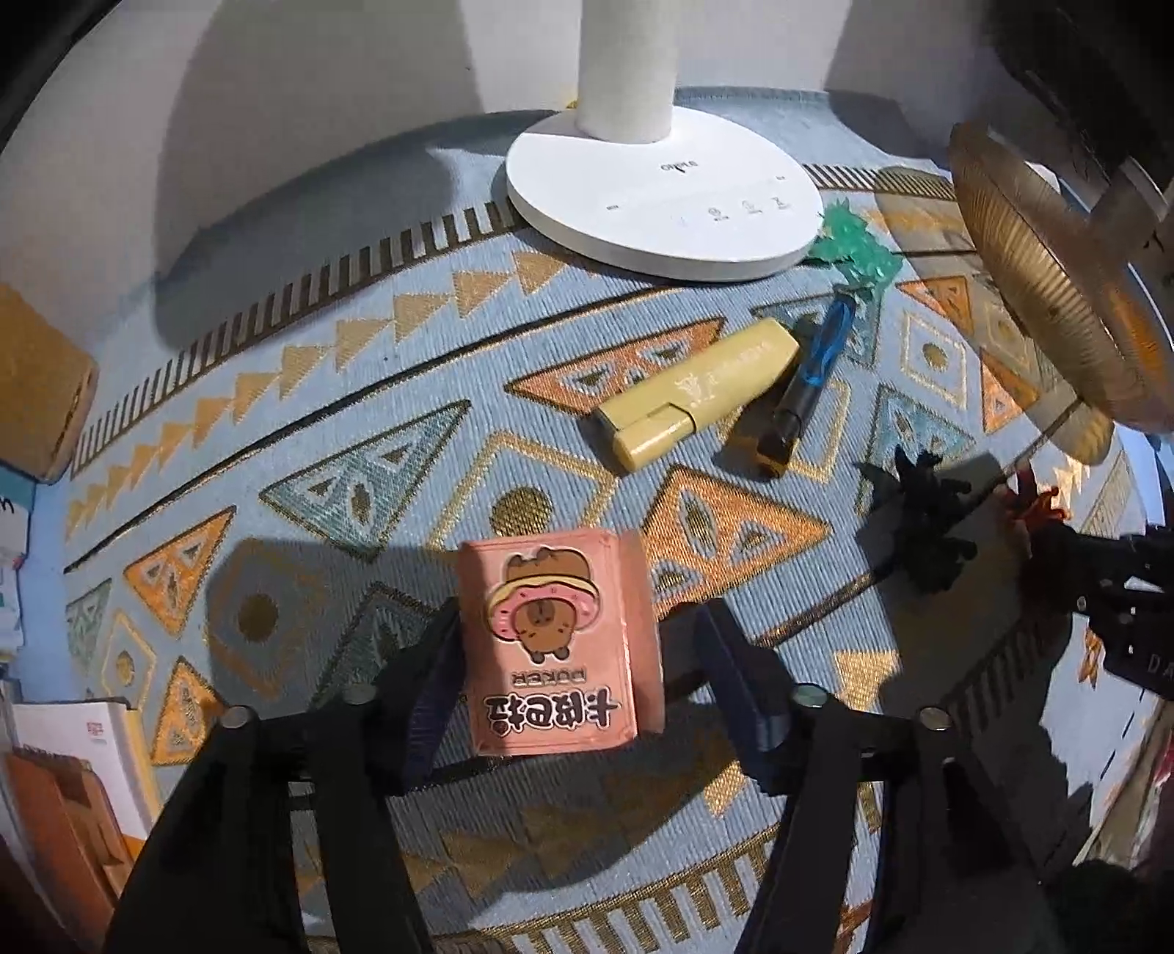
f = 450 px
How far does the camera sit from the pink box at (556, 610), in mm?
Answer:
103 mm, roughly.
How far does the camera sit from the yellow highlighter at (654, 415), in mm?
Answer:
133 mm, roughly.
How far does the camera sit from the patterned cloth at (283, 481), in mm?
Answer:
138 mm, roughly.
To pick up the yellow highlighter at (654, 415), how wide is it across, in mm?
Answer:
Approximately 22 mm.
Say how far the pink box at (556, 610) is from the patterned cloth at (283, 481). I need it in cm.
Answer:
Looks like 11.2 cm.
